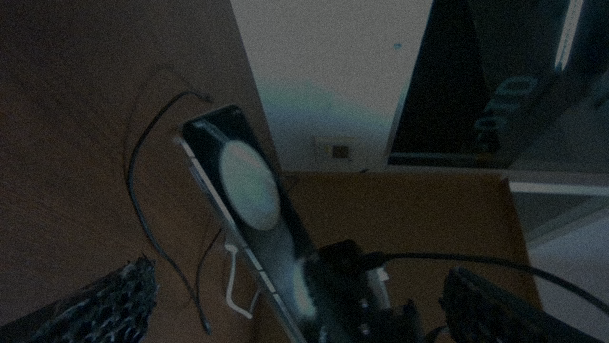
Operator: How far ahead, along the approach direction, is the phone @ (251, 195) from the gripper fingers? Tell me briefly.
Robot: Looks like 3.2 inches.
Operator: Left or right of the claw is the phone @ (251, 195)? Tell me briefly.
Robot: Left, that's it.
